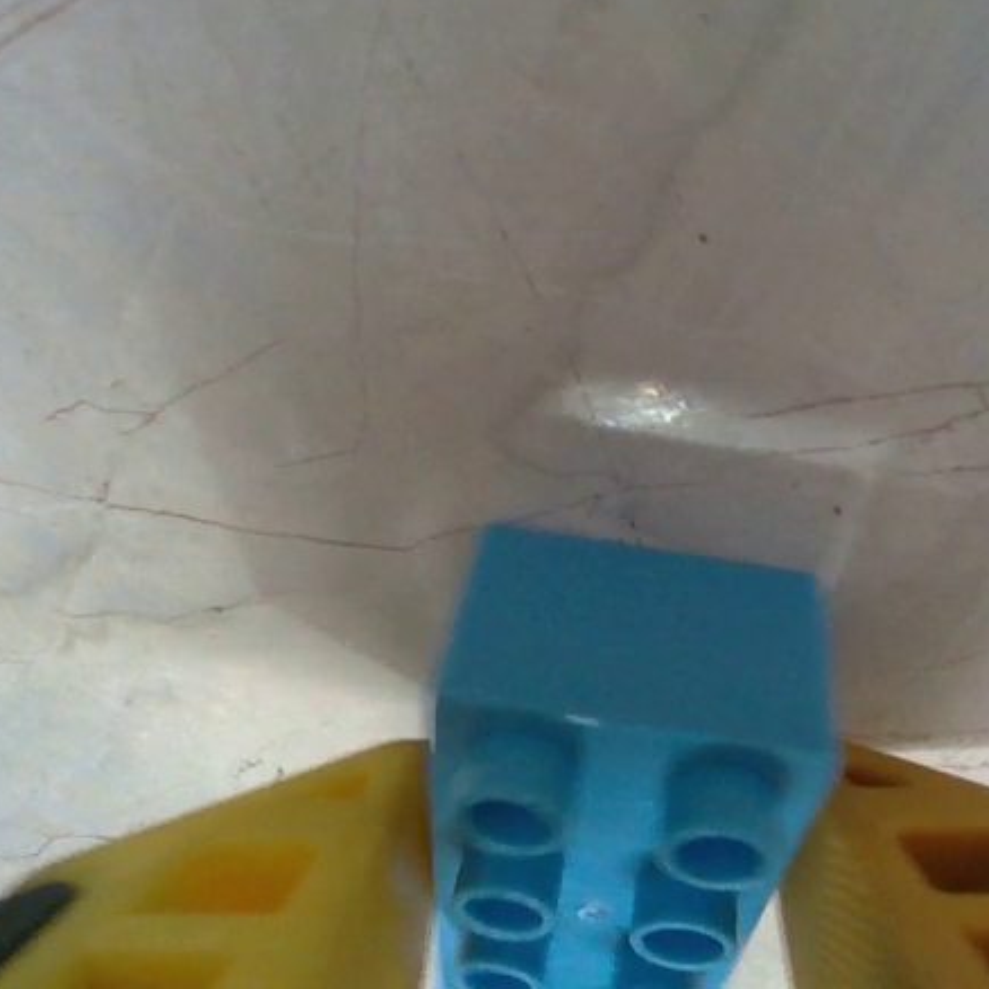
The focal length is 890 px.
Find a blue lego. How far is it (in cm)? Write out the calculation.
Pixel: (635, 739)
Endpoints: (432, 757), (838, 757)
Apparent size = 838 - 432 = 406 px
True size ≈ 3.1 cm
Depth = focal length · true size / apparent size = 890 · 3.1 / 406 = 6.8 cm
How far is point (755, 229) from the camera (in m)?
0.061
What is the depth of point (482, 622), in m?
0.069
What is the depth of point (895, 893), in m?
0.061
